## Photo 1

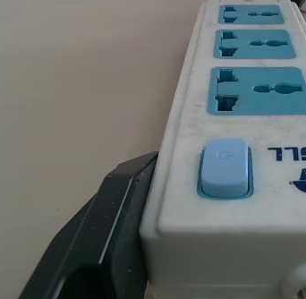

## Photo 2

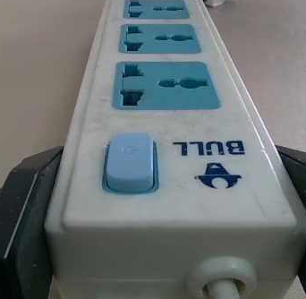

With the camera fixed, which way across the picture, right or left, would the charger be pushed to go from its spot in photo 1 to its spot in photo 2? left
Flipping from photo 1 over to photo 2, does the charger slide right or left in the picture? left
